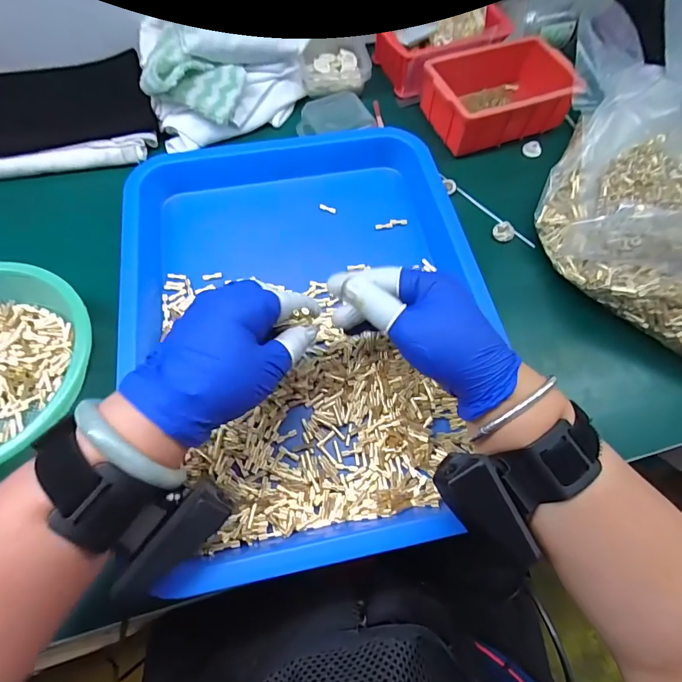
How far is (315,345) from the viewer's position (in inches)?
13.49

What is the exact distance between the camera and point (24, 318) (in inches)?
13.11

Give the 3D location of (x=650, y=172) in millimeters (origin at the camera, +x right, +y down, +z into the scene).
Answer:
(265, -144, 343)

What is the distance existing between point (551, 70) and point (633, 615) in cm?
51.8

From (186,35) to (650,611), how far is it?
57.8 centimetres

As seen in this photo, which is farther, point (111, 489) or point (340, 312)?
point (340, 312)

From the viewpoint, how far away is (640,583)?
214 millimetres

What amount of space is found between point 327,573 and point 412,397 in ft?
0.59

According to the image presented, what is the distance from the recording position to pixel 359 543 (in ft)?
0.88

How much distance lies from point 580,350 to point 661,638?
207 millimetres

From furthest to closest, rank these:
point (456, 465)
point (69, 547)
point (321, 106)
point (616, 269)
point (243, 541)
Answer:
1. point (321, 106)
2. point (616, 269)
3. point (243, 541)
4. point (456, 465)
5. point (69, 547)

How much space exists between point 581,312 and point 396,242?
0.19 metres

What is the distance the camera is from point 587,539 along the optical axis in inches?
8.79

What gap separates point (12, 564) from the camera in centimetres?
17.2

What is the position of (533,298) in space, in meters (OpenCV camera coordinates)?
(0.185, -0.041, 0.385)

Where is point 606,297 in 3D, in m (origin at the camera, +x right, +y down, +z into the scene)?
(0.228, -0.038, 0.345)

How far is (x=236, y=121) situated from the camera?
1.447 ft

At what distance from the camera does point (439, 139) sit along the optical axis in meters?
0.46

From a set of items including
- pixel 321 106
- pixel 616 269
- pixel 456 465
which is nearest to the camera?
pixel 456 465

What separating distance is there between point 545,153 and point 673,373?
0.27 metres

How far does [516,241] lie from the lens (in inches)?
15.91

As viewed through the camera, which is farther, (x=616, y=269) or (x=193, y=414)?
(x=616, y=269)

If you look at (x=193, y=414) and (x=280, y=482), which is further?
(x=280, y=482)
